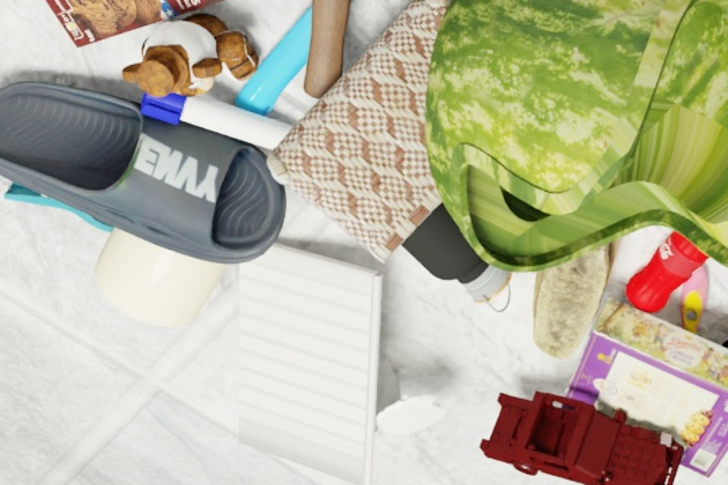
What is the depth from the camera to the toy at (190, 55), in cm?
92.3
